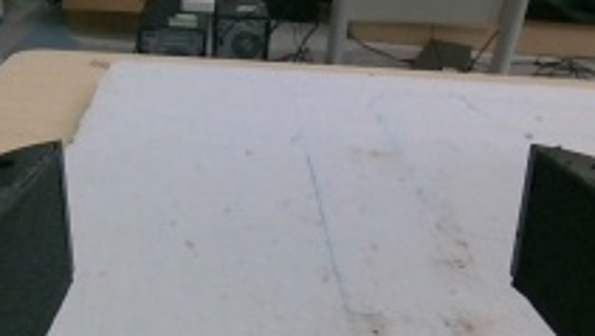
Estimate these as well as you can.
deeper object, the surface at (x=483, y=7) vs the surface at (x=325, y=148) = surface at (x=483, y=7)
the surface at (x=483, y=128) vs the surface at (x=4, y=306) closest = surface at (x=4, y=306)
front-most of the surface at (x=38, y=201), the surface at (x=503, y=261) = surface at (x=38, y=201)
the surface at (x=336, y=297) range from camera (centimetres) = 25
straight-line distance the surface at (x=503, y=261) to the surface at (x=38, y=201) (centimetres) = 24
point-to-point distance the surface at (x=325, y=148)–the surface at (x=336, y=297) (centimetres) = 13
